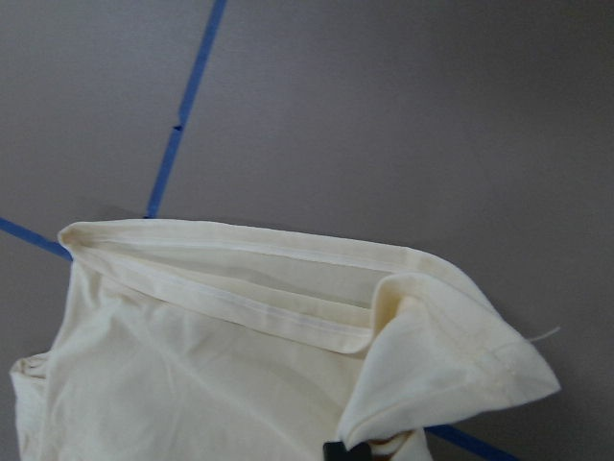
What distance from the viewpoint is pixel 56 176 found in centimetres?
37.2

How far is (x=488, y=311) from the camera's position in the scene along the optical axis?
0.224 m

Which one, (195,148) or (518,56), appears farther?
(195,148)

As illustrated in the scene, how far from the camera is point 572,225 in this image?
0.904 ft

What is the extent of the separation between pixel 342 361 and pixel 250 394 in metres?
0.069

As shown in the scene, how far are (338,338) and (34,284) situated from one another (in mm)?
264

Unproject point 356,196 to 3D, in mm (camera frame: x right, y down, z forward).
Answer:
(34, -23, 310)

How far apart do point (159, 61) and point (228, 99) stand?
6.8 centimetres

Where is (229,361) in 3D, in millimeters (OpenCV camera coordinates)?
(-56, 95, 318)

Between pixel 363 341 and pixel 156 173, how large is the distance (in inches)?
7.93

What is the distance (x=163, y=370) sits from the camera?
329mm

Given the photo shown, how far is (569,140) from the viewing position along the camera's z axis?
27.8 centimetres

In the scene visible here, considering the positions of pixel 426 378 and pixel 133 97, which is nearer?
pixel 426 378

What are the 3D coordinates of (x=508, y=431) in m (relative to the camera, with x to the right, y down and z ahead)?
(0.127, 0.129, 0.281)

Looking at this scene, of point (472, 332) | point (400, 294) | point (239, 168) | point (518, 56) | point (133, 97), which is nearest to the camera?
point (472, 332)

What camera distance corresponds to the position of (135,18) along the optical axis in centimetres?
35.3

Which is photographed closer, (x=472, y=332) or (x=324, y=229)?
(x=472, y=332)

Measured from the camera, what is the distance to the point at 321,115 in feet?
1.041

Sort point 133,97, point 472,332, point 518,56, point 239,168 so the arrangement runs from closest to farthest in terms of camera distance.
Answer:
point 472,332 < point 518,56 < point 239,168 < point 133,97

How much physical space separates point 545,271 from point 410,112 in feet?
0.441

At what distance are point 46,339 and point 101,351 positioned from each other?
0.061 metres

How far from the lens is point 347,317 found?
0.985 feet

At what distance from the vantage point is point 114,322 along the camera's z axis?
34.1 cm
